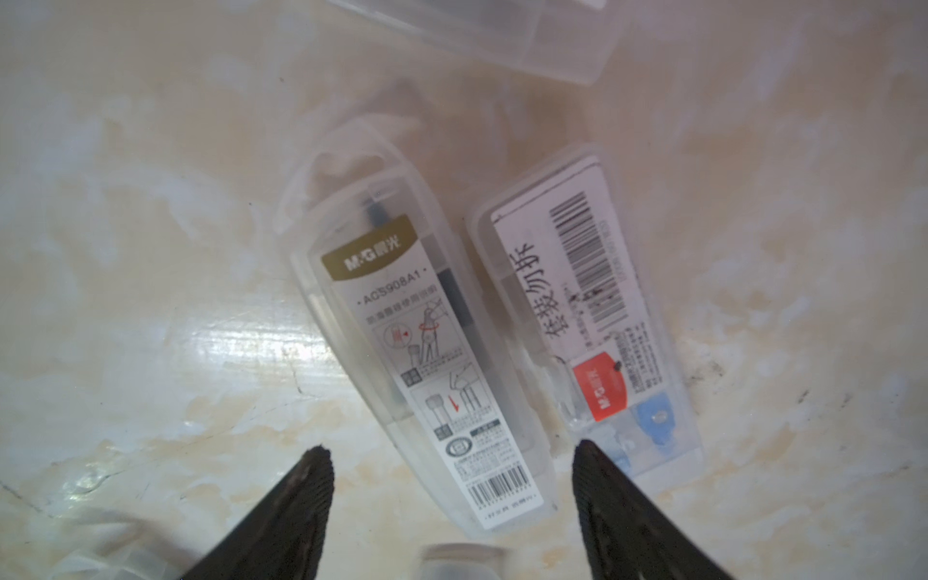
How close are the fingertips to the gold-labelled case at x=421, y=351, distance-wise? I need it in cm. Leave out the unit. 3.3
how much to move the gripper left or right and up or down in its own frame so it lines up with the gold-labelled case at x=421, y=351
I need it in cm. left by 1.0, then up by 2.7
